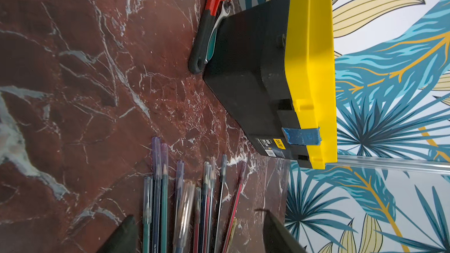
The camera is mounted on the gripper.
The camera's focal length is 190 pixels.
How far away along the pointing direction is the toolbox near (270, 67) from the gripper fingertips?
Roughly 17.3 cm.
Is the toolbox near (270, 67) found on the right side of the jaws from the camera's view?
Yes.
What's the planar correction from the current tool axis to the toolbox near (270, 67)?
Right 8.7 cm / up 2.5 cm.
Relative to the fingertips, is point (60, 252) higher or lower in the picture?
Lower.
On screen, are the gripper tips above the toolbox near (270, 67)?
No.
